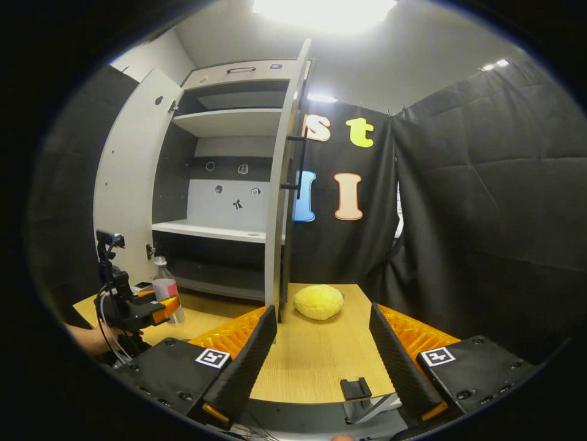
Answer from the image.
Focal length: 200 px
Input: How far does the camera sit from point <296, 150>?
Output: approximately 20.3 inches
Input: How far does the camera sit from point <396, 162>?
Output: approximately 42.1 inches
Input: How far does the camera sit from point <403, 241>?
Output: approximately 40.1 inches
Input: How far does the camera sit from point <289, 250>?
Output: approximately 21.9 inches
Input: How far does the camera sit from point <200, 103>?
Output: approximately 25.3 inches
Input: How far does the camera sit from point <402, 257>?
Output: approximately 38.6 inches
